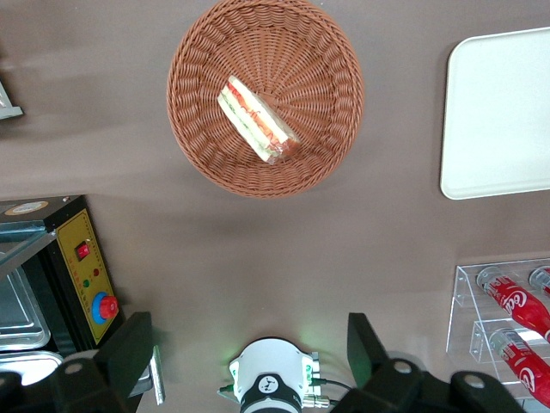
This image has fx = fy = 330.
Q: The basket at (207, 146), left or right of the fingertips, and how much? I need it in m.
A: left by 0.101 m
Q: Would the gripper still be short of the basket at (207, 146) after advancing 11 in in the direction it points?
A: yes
